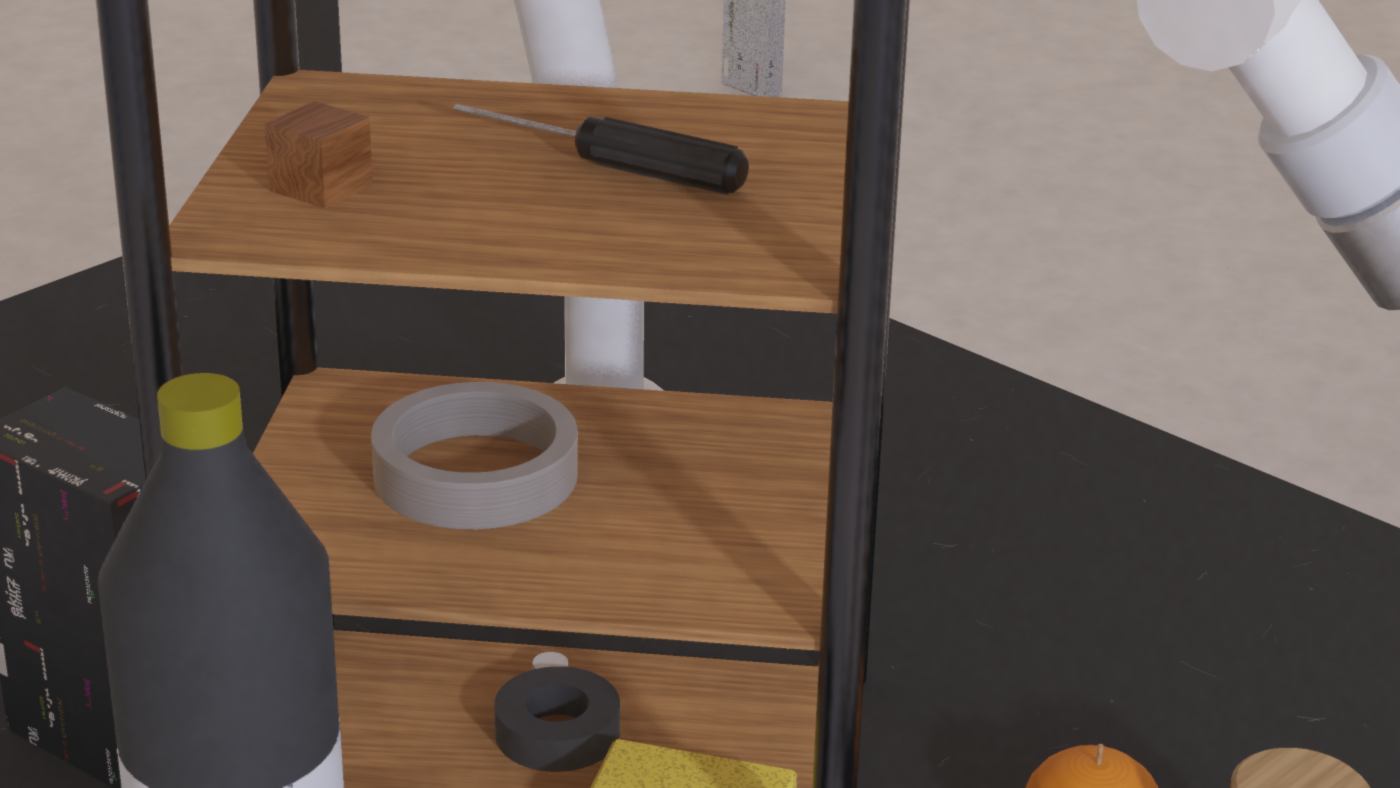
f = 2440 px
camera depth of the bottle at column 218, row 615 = 0.905 m
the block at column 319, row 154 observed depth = 1.009 m
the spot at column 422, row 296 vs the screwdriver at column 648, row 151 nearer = the screwdriver at column 648, row 151
